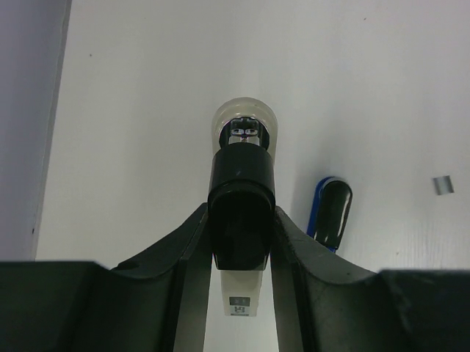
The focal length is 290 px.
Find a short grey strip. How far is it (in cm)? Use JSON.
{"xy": [443, 183], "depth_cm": 29.7}
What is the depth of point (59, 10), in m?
0.45
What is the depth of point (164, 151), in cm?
37.0
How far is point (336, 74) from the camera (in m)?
0.33
